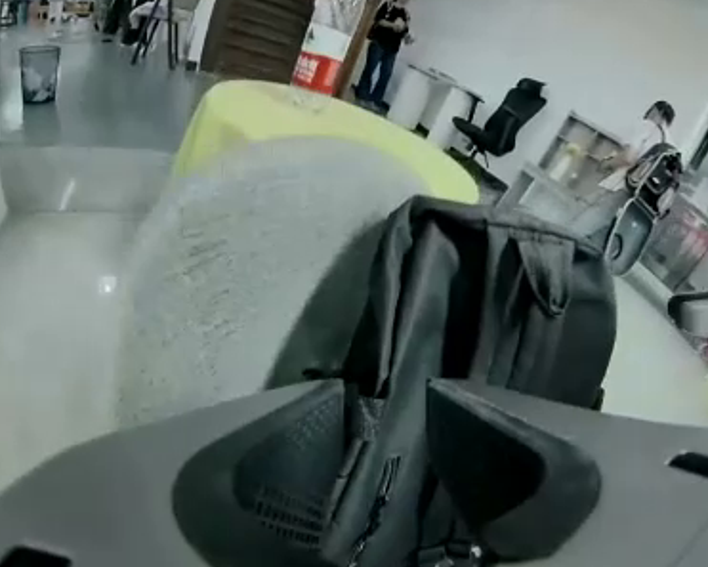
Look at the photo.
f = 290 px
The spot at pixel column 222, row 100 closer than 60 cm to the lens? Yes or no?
Yes

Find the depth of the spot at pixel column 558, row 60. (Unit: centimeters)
178.4 cm

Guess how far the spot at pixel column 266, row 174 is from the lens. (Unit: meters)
0.169 m

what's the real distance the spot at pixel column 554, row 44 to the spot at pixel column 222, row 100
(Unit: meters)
3.167 m

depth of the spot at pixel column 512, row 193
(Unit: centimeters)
225.6 cm

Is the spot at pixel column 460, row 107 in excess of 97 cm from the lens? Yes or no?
Yes

